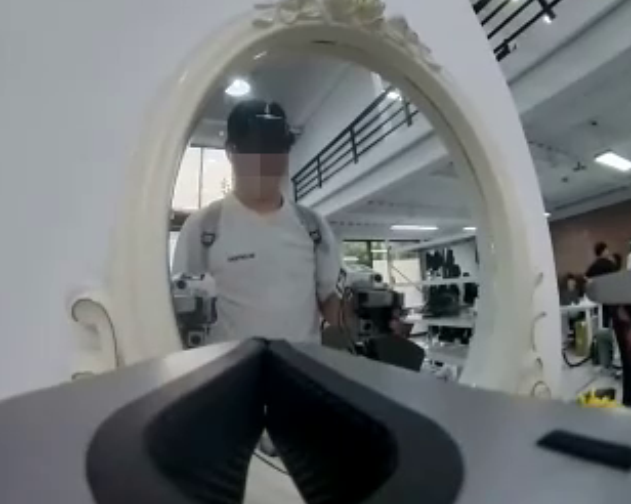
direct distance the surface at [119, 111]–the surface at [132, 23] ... 130 millimetres.
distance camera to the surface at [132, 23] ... 258 millimetres.
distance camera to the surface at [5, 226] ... 196 millimetres.
